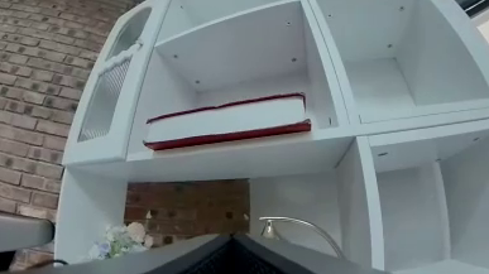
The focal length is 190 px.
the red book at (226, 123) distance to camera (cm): 27.7
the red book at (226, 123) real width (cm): 5.6
